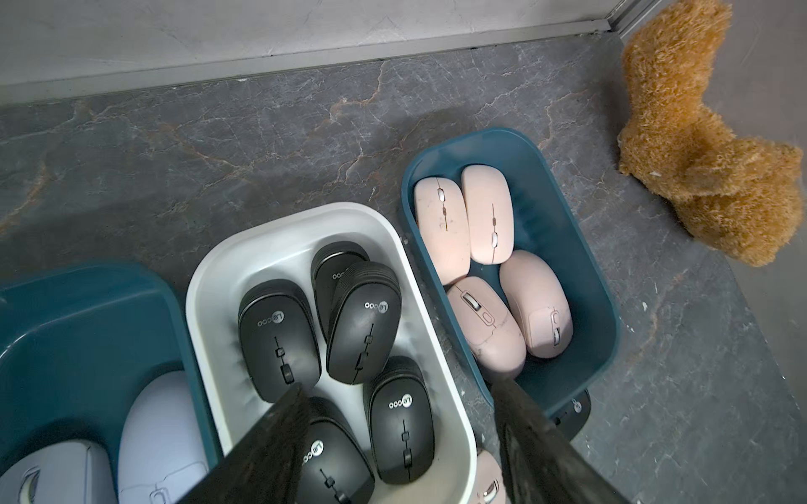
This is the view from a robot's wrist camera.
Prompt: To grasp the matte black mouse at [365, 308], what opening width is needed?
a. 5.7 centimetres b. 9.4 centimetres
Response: a

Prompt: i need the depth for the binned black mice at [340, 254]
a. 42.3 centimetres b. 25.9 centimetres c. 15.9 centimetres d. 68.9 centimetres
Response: b

